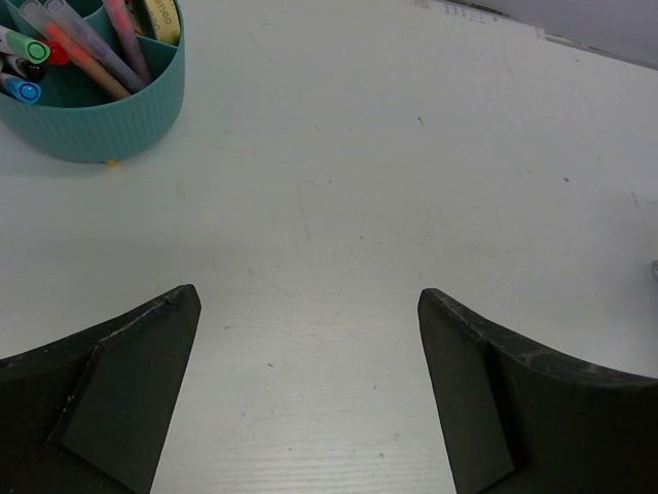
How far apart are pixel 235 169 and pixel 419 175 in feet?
0.64

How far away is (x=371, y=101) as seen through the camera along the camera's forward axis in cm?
44.2

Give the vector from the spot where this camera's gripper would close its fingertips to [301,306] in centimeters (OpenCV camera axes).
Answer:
(-1.2, 3.2, 20.7)

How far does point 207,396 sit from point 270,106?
27.6cm

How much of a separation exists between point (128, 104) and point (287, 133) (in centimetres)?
16.6

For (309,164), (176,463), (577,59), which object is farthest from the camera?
(577,59)

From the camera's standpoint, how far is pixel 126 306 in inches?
12.45

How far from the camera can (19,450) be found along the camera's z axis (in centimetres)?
6.5

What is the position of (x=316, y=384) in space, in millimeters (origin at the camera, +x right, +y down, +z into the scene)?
(-4, 113, 342)

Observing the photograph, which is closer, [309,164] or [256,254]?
[256,254]

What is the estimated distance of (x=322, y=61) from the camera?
0.44 m

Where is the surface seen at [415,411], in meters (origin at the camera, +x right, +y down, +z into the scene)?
(0.085, 0.144, 0.361)

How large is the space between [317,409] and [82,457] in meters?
0.28

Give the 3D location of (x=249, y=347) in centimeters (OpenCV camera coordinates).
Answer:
(-6.0, 8.0, 33.4)

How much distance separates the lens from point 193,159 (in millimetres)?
365

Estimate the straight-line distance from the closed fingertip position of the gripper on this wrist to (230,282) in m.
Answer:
0.21

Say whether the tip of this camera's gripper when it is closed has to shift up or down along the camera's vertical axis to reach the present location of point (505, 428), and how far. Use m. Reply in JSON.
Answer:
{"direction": "down", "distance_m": 0.019}

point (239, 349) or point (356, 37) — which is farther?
point (356, 37)

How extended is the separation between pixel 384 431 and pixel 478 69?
1.444 ft

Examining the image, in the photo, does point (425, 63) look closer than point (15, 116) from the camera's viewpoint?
No

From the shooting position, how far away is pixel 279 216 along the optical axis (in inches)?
14.69

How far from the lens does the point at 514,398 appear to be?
0.07m

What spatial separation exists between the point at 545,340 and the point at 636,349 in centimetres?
12.9

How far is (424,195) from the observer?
42.7 cm

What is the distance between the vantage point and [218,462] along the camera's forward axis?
0.30 meters

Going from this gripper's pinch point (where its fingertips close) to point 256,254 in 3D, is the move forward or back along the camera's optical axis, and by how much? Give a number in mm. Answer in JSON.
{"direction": "forward", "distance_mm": 208}

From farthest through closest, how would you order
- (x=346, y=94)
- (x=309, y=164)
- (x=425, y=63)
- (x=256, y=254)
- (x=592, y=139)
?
(x=592, y=139) > (x=425, y=63) > (x=346, y=94) > (x=309, y=164) > (x=256, y=254)
